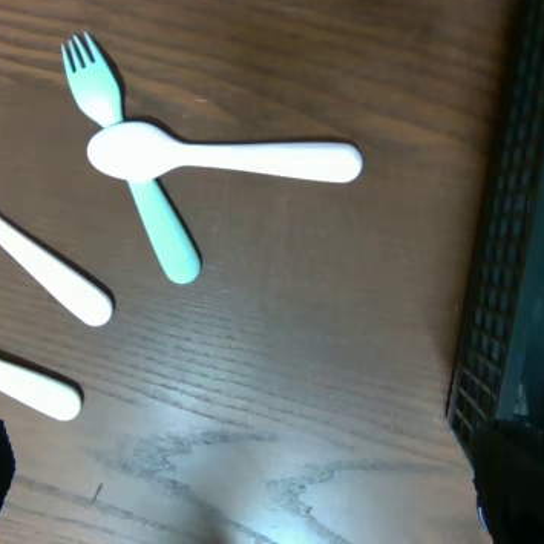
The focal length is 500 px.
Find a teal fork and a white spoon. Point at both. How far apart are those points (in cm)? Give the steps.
Teal fork: at (94, 83), depth ≈ 28.7 cm
White spoon: at (134, 152), depth ≈ 29.0 cm
Gap in the image plane ≈ 4.6 cm
Depth gap = 29.0 - 28.7 = 0.3 cm
Straight-line distance = sqrt(gap in the image plane^2 + depth gap^2) = sqrt(4.6^2 + 0.3^2) = 4.6 cm
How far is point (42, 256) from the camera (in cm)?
30.5
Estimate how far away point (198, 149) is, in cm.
29.3
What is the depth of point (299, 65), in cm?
28.7
